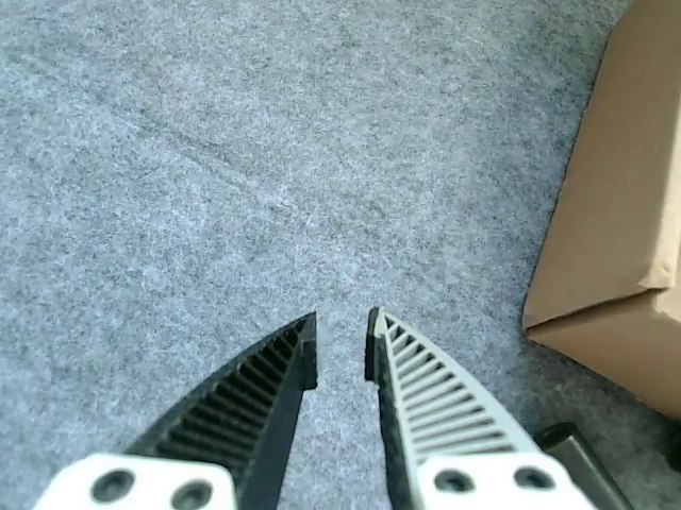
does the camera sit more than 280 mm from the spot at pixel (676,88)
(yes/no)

no

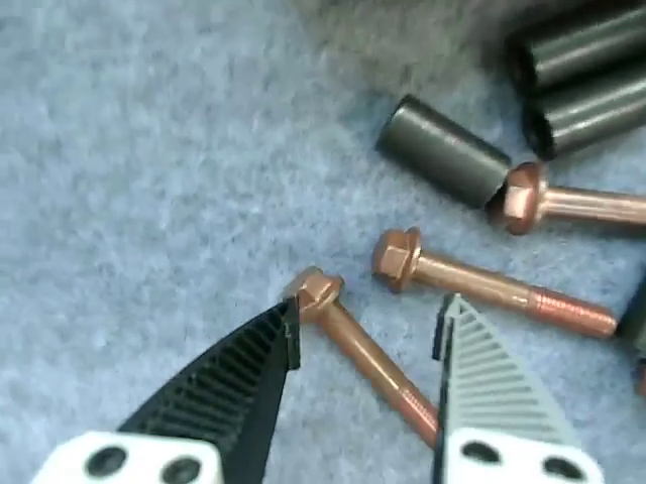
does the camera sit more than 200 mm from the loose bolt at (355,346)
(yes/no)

no

